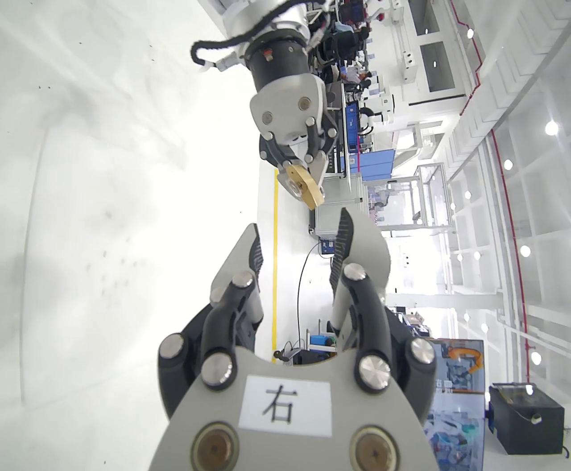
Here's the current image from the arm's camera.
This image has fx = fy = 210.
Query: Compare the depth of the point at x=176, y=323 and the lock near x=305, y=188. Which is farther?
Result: the point at x=176, y=323
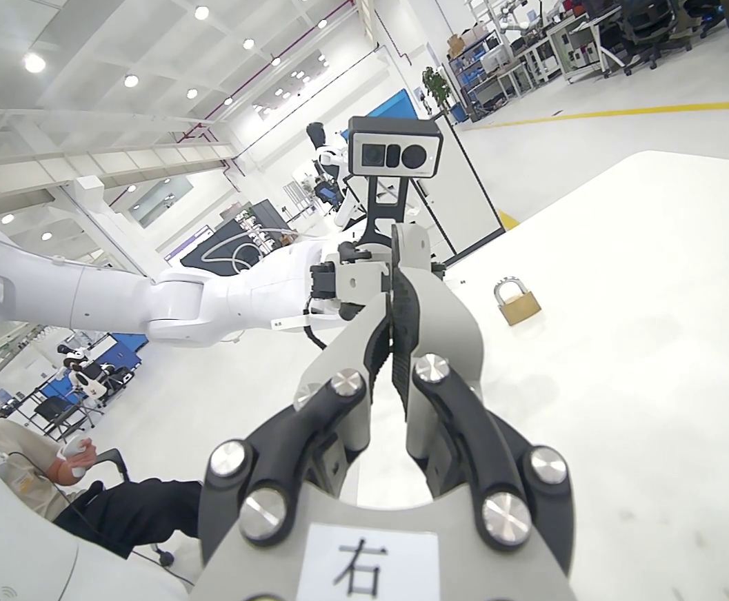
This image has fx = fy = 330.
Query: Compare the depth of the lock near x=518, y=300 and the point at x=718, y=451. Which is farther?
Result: the lock near x=518, y=300
